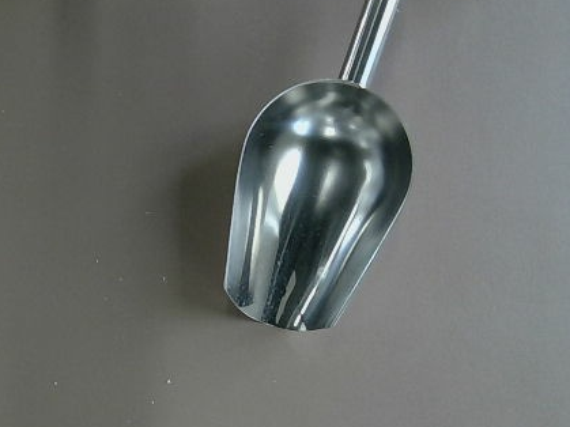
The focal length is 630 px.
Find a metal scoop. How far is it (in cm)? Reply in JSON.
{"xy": [324, 166], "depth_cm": 36.8}
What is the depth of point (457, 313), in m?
0.385
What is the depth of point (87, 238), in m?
0.392
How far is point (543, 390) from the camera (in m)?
0.382
